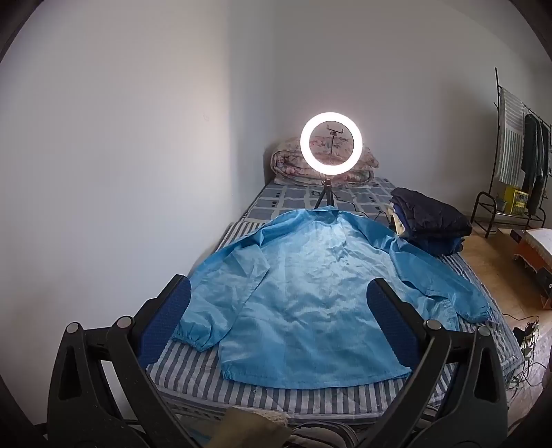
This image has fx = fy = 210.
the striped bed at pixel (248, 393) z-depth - 304 millimeters
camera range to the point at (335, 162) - 923 millimeters
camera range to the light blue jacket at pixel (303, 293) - 551 millimeters
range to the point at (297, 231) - 866 millimeters
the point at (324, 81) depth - 1704 millimeters
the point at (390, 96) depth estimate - 1644 millimeters
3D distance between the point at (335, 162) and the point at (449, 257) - 662 millimeters
